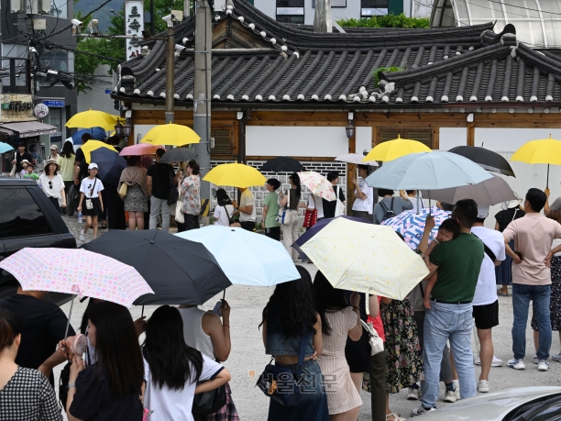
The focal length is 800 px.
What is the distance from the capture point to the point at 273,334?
5.18 meters

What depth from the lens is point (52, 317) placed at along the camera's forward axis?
5.00m

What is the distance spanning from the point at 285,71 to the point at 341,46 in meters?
2.17

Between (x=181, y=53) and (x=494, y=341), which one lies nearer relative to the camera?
(x=494, y=341)

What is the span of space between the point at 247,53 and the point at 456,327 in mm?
14587

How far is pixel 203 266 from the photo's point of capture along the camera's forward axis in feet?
15.5

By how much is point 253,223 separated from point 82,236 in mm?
3848

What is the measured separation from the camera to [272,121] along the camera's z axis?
1802 cm

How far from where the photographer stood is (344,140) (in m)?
17.8

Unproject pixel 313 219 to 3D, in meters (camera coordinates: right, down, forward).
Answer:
(0.59, 0.17, 14.52)

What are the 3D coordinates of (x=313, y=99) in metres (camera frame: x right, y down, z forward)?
(0.73, -2.41, 17.38)

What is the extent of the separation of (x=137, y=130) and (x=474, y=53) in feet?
26.1

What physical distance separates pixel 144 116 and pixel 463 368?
1327 centimetres

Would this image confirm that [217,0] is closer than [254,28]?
Yes

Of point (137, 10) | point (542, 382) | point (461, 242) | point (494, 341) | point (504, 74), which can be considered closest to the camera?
point (461, 242)

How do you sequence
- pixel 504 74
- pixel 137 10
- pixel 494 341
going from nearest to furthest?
pixel 494 341 → pixel 504 74 → pixel 137 10

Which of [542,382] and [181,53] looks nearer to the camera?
[542,382]

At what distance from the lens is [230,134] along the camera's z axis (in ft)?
59.5

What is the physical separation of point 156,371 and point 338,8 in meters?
56.9

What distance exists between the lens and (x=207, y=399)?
4.61m

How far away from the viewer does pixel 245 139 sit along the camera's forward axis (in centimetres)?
1805

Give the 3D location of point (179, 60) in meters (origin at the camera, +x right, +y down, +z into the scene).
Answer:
(-2.56, -3.78, 20.28)

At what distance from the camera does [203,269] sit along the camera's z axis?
15.5ft
